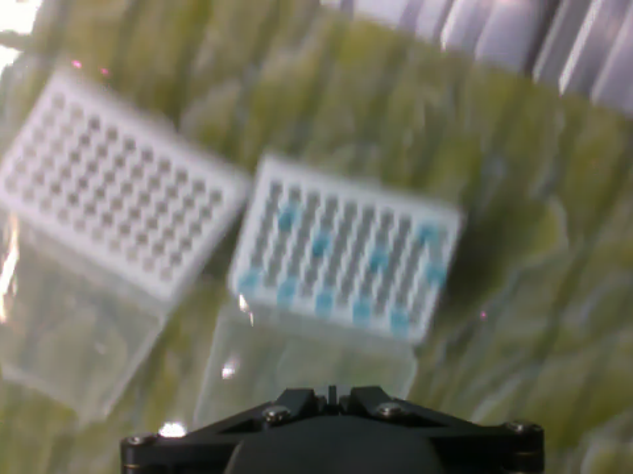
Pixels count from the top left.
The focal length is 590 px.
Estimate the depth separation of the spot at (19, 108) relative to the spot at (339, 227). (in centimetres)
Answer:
About 5.0cm.
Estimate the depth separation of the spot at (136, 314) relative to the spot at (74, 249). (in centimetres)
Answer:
About 5.8cm.
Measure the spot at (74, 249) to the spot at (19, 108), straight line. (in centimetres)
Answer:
It comes to 10.5cm.
